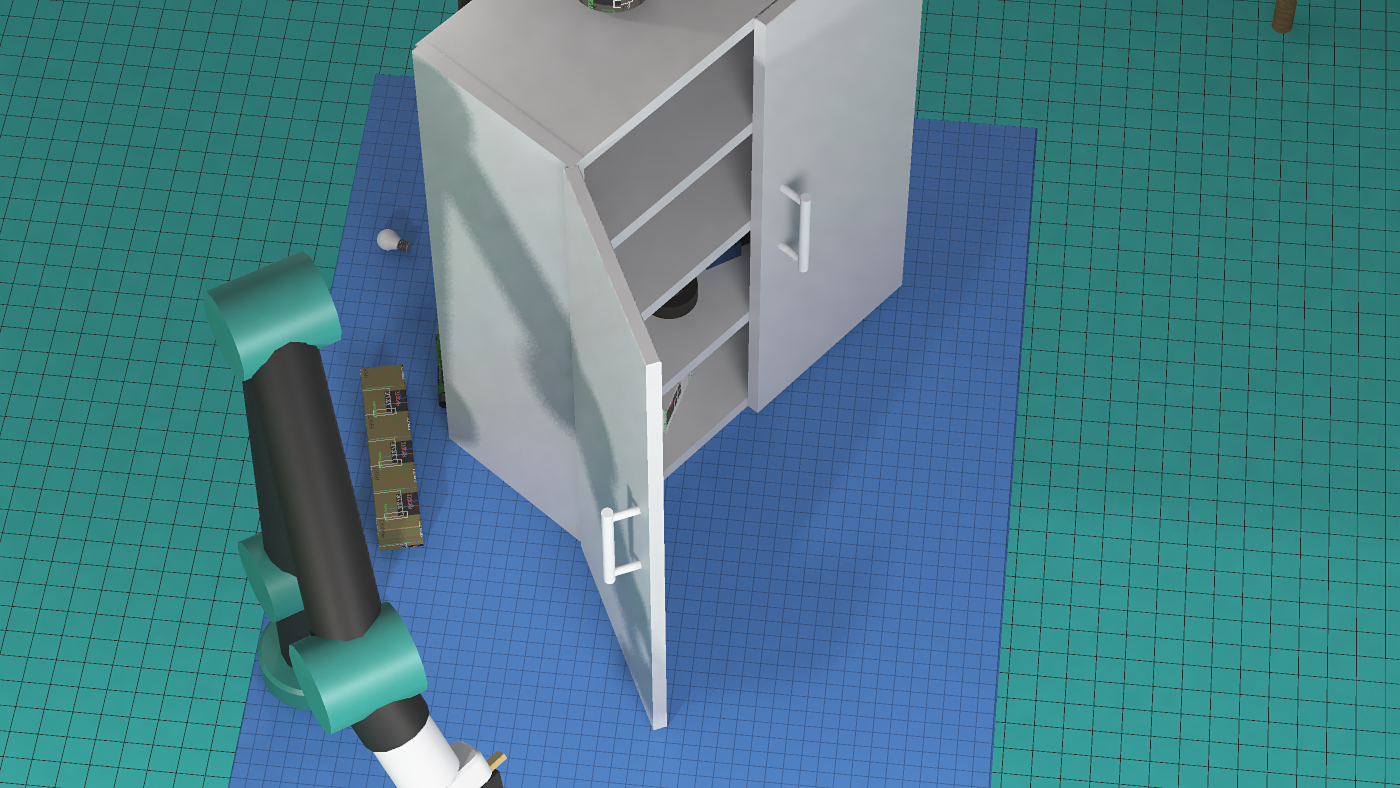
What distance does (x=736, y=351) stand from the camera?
12.738 feet

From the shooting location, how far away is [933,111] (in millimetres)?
4973

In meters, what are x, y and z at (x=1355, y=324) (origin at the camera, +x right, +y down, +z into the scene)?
(0.837, -0.089, 4.767)

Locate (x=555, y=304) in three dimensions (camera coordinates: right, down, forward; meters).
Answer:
(-0.134, -0.083, 3.460)

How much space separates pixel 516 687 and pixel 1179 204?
1555 millimetres

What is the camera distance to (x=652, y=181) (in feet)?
11.31

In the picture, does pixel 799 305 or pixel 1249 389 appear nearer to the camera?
pixel 799 305

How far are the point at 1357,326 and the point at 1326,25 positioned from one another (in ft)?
1.67

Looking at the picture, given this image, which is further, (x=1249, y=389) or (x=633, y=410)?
(x=1249, y=389)

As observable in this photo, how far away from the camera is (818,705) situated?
3653 mm

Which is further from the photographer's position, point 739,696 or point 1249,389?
point 1249,389

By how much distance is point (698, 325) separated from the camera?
3718 mm

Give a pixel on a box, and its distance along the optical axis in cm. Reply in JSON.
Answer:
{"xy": [391, 457], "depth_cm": 378.0}

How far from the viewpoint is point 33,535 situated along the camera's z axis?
4581mm

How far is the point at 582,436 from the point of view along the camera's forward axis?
11.683ft

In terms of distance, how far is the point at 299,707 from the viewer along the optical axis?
3643mm

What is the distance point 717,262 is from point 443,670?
0.49 m

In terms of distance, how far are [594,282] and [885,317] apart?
2.359ft
